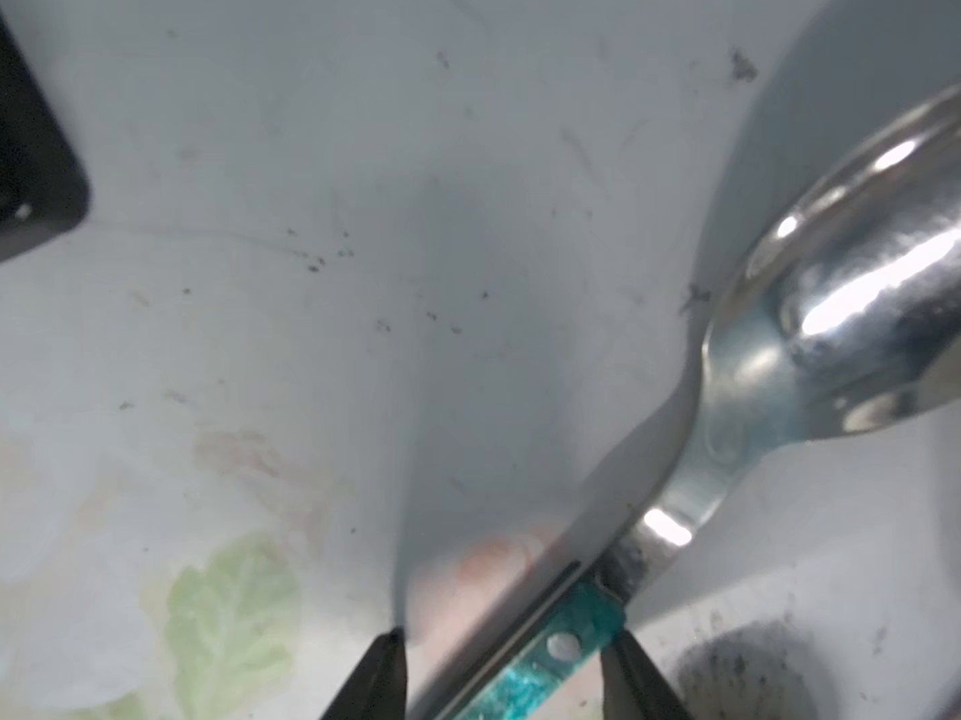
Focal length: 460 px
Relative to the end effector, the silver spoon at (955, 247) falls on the right.
